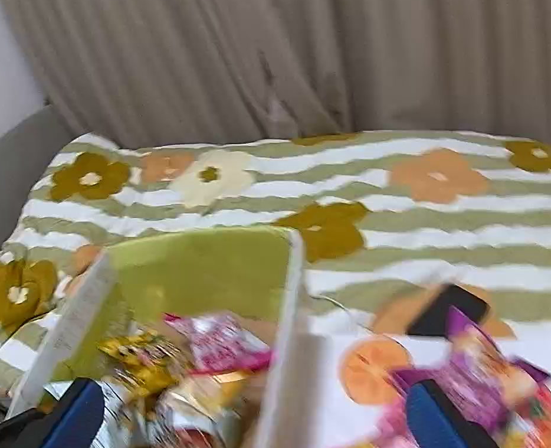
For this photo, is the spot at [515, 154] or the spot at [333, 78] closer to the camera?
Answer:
spot at [515, 154]
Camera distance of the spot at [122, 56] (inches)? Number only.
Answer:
50.2
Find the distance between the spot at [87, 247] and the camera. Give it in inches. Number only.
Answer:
36.8
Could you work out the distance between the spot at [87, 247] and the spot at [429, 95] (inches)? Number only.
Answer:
48.8
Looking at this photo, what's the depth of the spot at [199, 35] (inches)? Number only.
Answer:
46.9
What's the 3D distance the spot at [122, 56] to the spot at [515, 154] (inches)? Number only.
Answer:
58.1
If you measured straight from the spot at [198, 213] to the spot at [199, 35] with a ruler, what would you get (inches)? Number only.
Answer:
27.4
